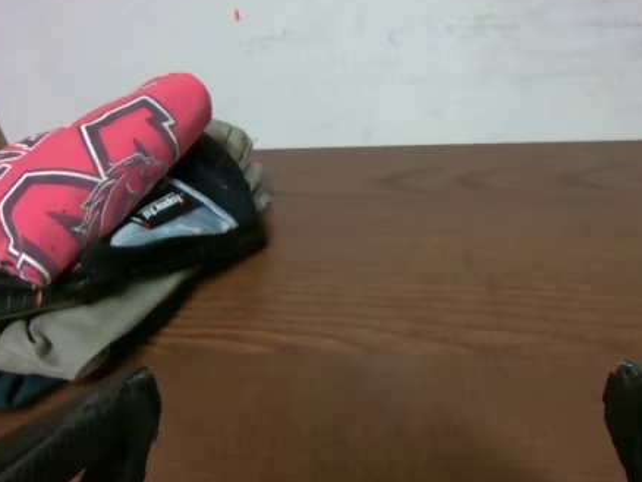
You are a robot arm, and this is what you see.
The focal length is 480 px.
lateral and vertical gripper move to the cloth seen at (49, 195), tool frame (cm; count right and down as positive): -20.2, 4.0
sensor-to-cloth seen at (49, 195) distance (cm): 28.5
